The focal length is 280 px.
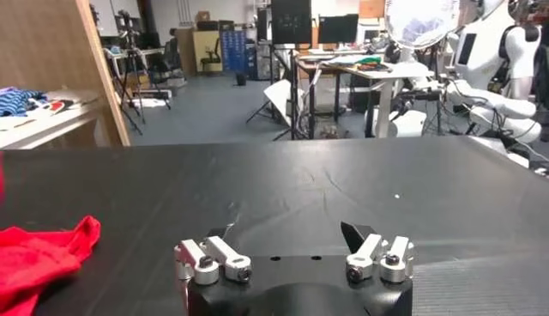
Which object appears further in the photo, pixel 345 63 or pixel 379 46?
pixel 379 46

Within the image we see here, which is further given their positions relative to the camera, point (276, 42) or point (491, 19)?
point (276, 42)

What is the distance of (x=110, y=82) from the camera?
1017 millimetres

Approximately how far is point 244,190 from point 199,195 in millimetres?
70

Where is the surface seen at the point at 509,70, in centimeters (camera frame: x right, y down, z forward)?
(111.9, -44.0, 133.9)

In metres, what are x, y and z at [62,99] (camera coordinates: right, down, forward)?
(-0.788, -0.234, 1.027)

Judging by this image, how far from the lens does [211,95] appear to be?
4873 mm

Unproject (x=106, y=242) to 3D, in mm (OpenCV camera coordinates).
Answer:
(-209, 98, 345)

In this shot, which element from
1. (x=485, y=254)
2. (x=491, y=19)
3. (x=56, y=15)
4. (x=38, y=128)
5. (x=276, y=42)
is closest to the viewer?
(x=485, y=254)

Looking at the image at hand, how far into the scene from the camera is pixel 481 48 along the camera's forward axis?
1461 mm

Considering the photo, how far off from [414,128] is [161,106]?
11.661ft

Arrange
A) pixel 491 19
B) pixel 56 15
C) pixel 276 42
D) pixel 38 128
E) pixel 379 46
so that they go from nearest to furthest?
pixel 38 128 < pixel 56 15 < pixel 491 19 < pixel 276 42 < pixel 379 46

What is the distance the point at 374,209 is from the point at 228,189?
221 mm

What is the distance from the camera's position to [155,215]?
391mm

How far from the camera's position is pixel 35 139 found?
830mm

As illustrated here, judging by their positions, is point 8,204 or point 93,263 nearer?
point 93,263

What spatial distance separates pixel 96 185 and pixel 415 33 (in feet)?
4.794

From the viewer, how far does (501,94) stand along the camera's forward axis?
144.9 cm

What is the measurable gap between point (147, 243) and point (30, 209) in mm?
226

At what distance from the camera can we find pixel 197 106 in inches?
168.57

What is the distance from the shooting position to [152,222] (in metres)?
0.377

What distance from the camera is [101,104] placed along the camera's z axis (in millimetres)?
1154

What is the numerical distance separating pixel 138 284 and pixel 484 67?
1823mm
